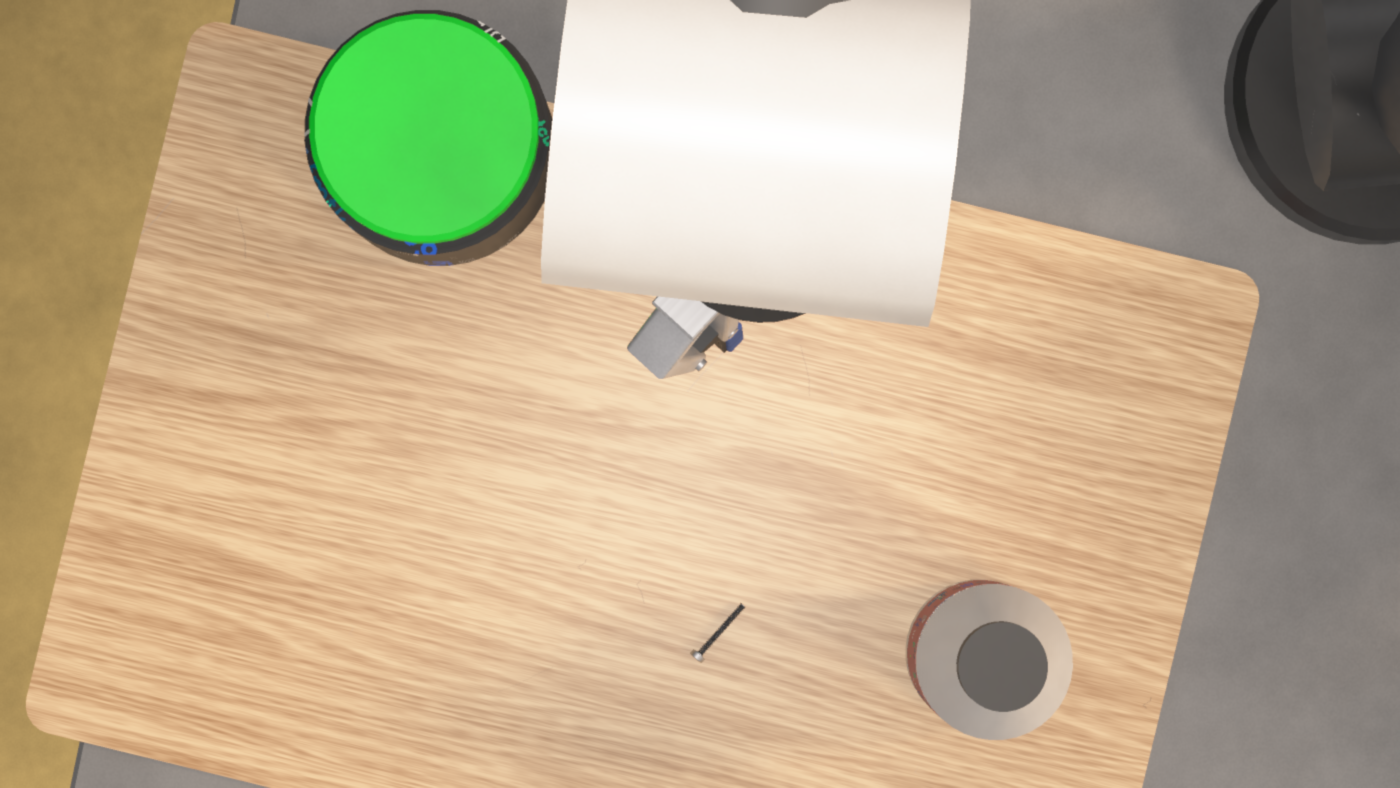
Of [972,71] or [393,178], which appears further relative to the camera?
[972,71]

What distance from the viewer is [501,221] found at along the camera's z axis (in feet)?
5.00

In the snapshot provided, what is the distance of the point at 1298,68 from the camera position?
1477 millimetres

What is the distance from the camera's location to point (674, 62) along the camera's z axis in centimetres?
119.8

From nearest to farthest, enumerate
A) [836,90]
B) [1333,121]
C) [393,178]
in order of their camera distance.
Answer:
1. [836,90]
2. [1333,121]
3. [393,178]

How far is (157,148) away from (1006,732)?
1159 millimetres

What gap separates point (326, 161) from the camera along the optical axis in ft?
4.94

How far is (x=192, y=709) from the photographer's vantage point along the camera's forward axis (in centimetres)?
160.6

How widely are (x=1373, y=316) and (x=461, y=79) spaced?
0.35 metres

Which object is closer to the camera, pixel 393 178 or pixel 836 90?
pixel 836 90

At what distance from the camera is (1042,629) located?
1.50 m

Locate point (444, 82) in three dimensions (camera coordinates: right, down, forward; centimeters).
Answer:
(-8.7, -10.6, 150.6)

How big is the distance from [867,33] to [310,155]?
367 mm

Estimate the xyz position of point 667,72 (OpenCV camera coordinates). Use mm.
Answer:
(-9, -87, 1197)

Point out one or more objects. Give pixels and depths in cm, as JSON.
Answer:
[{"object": "bottle", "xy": [989, 659], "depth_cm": 147.5}, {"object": "bolt", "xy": [720, 630], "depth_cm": 160.3}]

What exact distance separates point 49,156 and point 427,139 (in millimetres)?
1093

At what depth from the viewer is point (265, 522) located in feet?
5.27

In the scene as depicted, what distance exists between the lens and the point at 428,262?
1.58 metres
